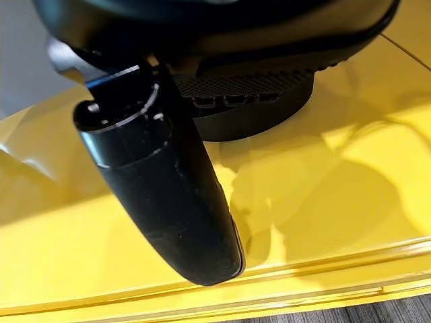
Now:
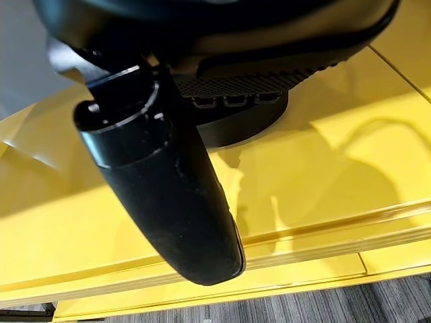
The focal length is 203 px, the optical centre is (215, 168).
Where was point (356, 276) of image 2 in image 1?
[370, 294]
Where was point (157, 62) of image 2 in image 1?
on the gripper
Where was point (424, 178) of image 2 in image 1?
out of view
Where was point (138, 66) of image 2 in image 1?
on the gripper
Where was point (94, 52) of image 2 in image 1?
on the gripper
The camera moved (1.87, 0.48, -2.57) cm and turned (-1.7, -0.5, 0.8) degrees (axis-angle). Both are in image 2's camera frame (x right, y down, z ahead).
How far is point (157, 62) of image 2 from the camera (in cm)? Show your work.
Match in image 1: it moves with the camera, so can't triangulate
Estimated depth ≈ 5.3 cm
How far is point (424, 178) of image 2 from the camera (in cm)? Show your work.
Match in image 1: out of view, so can't triangulate
Estimated depth ≈ 14.5 cm
